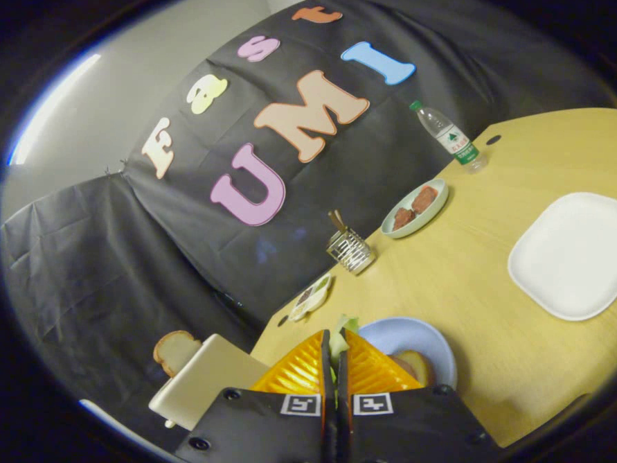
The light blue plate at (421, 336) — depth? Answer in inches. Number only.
7.3
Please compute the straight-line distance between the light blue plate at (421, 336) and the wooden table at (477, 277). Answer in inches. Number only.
4.4
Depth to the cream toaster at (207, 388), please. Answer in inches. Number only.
8.5
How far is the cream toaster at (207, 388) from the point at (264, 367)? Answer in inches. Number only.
5.1
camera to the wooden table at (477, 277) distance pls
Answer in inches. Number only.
8.4
